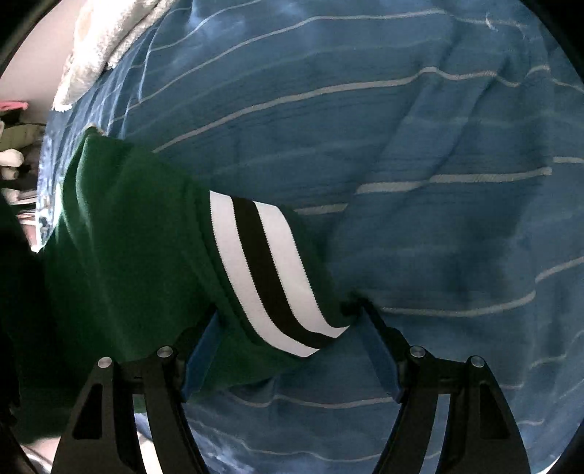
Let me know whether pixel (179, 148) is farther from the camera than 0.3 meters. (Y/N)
N.
